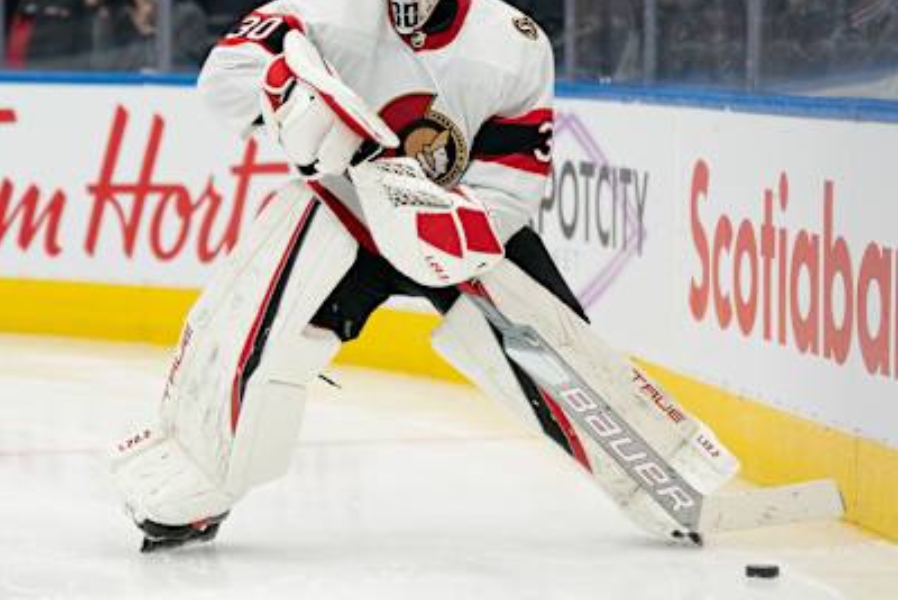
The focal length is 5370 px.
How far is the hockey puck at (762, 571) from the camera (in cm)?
971.7
